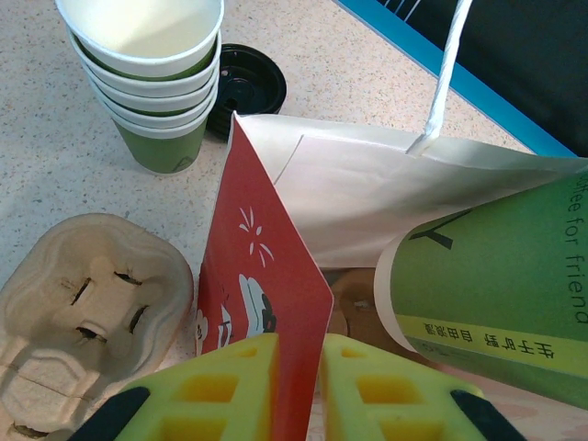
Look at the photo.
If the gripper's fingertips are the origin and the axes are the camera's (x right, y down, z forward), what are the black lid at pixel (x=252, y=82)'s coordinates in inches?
(-1.7, -7.0, 10.9)

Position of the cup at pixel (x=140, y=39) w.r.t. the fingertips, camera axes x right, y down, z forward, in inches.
(-3.4, -5.3, 4.0)

